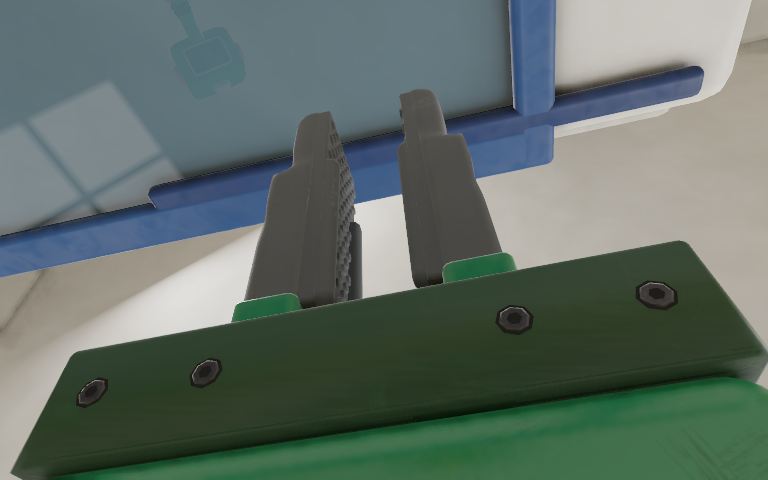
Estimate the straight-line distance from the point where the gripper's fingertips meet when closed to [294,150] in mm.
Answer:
31

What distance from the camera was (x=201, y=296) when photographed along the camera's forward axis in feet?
8.975

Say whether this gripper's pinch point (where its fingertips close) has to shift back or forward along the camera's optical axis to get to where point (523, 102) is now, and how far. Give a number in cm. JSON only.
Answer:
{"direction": "forward", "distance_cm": 30.7}

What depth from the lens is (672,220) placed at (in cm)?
235.7

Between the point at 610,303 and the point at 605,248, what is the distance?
249.9 cm

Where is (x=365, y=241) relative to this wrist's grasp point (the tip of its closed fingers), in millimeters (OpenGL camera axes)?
(-105, -40, -2612)

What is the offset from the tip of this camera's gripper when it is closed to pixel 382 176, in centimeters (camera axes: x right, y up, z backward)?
(0.1, 3.7, -35.8)

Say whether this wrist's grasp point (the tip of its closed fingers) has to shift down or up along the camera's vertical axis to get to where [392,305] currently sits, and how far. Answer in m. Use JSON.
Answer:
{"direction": "down", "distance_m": 0.041}

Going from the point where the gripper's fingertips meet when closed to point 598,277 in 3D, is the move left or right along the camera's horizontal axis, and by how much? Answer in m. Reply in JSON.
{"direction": "right", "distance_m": 0.032}

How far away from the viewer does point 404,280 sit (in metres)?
2.469

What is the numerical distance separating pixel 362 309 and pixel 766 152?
3.268 metres

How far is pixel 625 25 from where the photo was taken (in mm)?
432

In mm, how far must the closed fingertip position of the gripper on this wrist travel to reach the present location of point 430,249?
70

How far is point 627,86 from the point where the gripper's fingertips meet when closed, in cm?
40.2

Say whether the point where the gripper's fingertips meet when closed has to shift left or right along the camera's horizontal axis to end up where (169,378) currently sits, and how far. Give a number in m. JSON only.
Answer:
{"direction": "left", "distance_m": 0.028}

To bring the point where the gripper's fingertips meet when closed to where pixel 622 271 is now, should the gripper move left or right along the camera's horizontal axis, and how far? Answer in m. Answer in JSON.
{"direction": "right", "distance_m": 0.035}

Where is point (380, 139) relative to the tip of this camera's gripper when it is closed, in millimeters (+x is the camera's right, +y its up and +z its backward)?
(-1, 71, -334)

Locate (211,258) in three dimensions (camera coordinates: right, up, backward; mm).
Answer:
(-1084, -116, -2974)

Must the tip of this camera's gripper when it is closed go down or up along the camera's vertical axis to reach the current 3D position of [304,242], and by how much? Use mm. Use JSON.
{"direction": "down", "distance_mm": 32}

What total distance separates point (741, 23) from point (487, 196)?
238.8 centimetres
